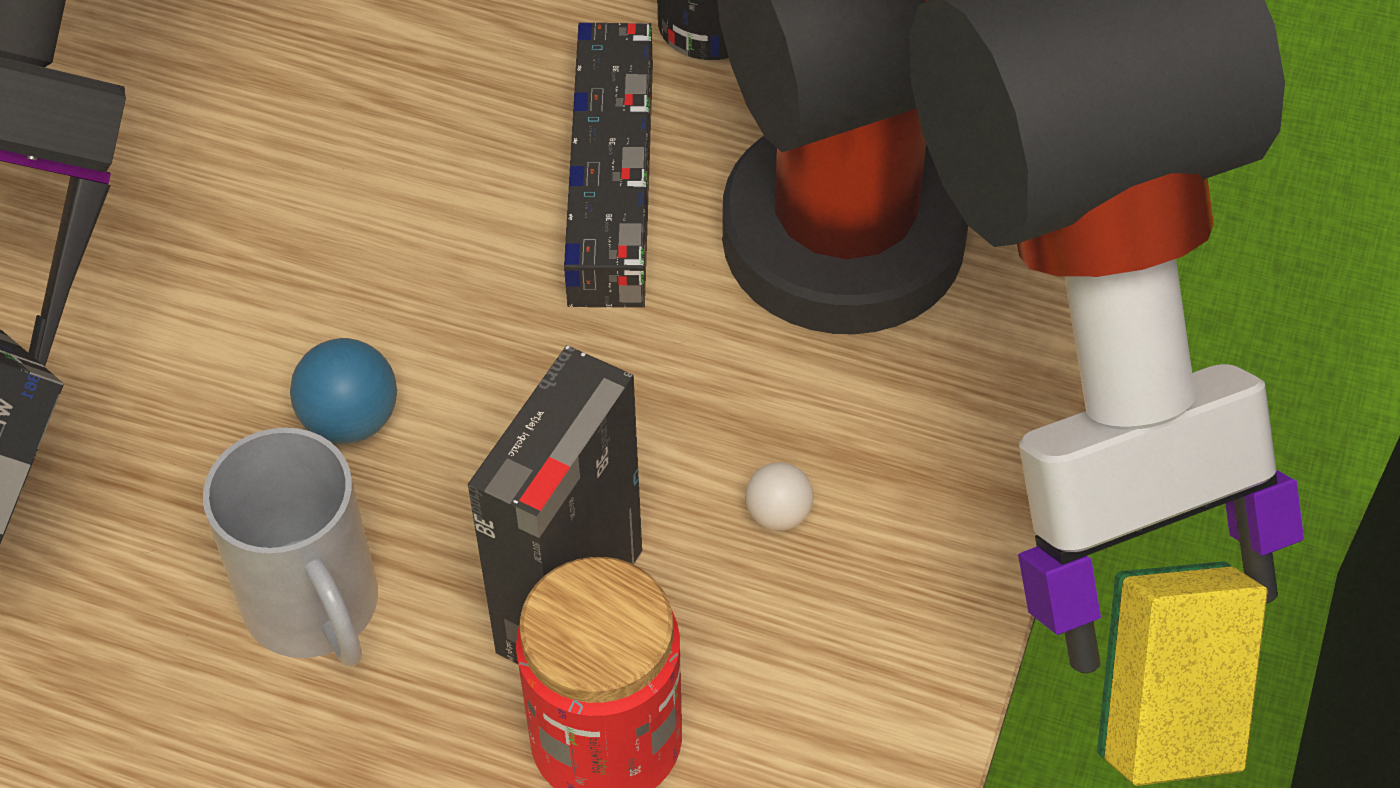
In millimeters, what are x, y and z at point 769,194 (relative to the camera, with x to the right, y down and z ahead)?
(39, -113, 1283)

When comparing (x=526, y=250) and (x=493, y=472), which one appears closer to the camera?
(x=493, y=472)

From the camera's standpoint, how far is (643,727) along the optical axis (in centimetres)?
104.7

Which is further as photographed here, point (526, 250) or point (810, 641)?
point (526, 250)

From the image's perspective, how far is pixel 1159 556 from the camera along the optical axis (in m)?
2.042

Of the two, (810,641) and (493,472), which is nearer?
(493,472)

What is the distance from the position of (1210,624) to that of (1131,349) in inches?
5.66

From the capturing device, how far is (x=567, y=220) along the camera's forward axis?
126.9 cm

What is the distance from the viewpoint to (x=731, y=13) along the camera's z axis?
45.90 inches

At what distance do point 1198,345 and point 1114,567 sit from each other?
26.7cm

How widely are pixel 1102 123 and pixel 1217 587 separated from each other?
9.70 inches

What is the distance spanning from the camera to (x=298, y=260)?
51.25 inches

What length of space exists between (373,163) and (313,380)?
7.89 inches

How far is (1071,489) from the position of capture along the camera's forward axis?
38.11 inches

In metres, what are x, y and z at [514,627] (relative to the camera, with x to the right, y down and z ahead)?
(-0.092, 0.115, 1.119)

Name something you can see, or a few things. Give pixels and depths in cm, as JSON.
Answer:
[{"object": "mug", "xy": [287, 509], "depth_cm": 116.5}, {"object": "box", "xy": [557, 486], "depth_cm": 102.2}]

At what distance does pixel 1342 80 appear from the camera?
236.6cm

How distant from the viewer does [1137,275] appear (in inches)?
37.12
